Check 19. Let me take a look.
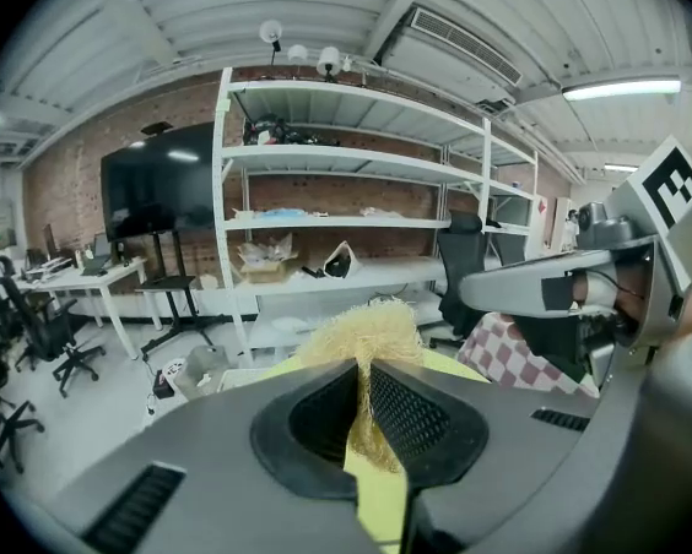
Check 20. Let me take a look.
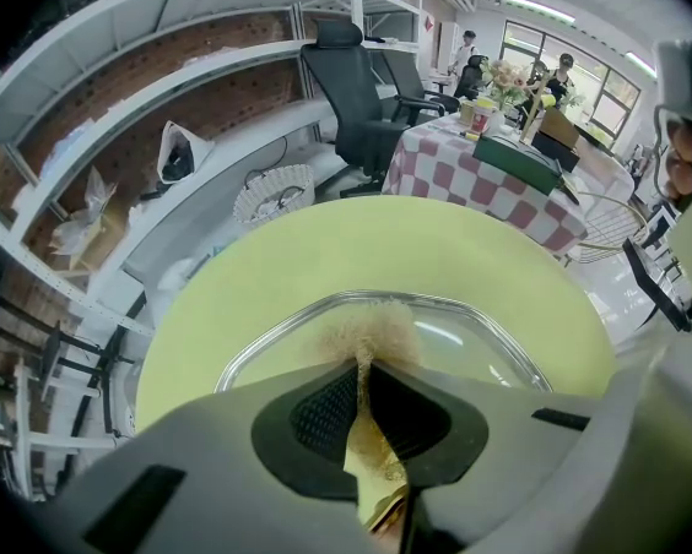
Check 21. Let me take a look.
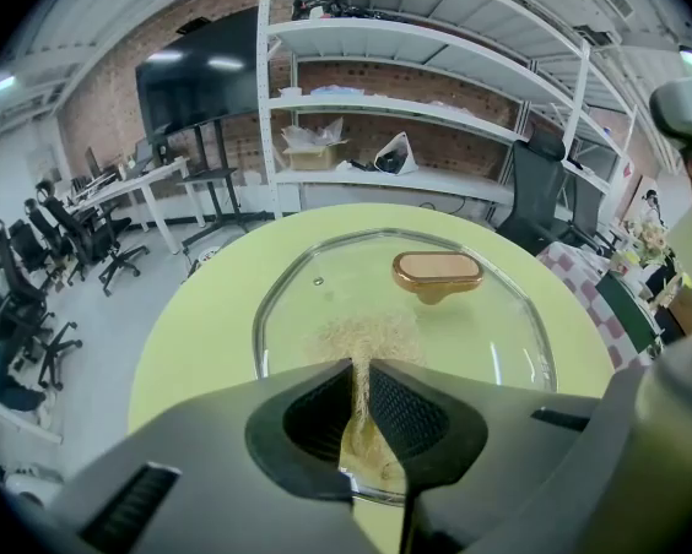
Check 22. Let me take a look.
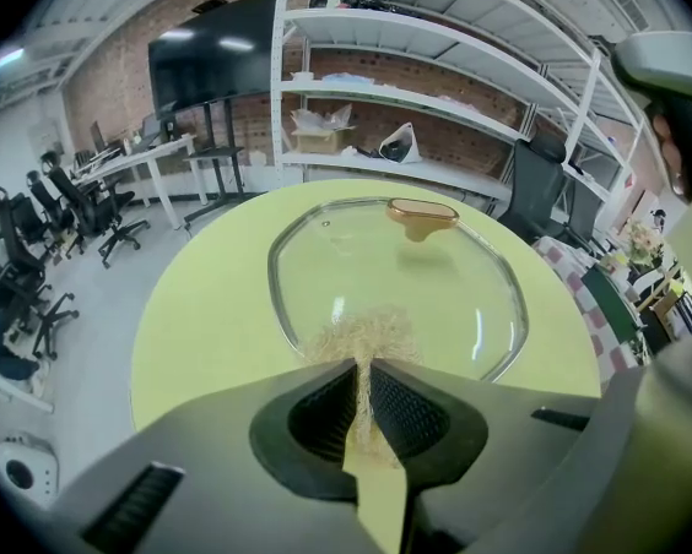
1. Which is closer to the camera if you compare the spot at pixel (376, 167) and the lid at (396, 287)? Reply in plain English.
Of the spot at pixel (376, 167) and the lid at (396, 287), the shallower in depth is the lid at (396, 287).
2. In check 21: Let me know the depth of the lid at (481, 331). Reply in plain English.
Measured from the camera, the lid at (481, 331) is 16.3 cm away.
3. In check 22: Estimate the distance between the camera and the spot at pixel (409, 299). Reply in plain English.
The estimated depth of the spot at pixel (409, 299) from the camera is 18.3 cm.
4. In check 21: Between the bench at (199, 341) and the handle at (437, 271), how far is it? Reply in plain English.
In the real scene, the handle at (437, 271) and the bench at (199, 341) are separated by 23.1 cm, point to point.
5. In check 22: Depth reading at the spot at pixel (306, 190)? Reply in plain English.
Looking through the camera, the spot at pixel (306, 190) is about 34.6 cm away.
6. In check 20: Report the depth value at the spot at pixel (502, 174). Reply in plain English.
The z-distance from the camera to the spot at pixel (502, 174) is 37.6 cm.
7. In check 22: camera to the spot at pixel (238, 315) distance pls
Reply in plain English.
The spot at pixel (238, 315) lies at roughly 16.0 cm from the camera.
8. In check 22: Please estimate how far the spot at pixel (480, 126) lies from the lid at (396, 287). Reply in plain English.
The segment joining the spot at pixel (480, 126) and the lid at (396, 287) has a length of 192.9 cm.
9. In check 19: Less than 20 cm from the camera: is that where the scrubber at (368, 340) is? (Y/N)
Y
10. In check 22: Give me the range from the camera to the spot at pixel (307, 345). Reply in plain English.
The spot at pixel (307, 345) has a depth from the camera of 14.3 cm.
